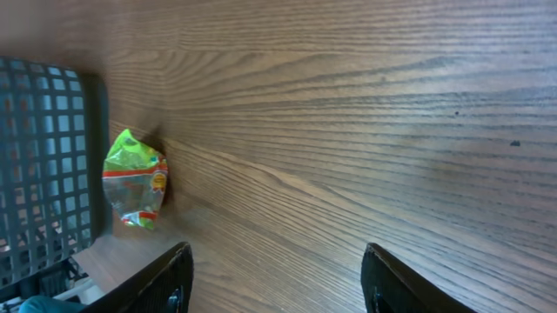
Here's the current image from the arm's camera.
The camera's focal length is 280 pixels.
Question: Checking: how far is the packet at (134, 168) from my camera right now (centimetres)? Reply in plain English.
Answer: The z-distance from the camera to the packet at (134, 168) is 41.0cm.

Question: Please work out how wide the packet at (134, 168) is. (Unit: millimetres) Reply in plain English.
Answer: The packet at (134, 168) is roughly 93mm across.

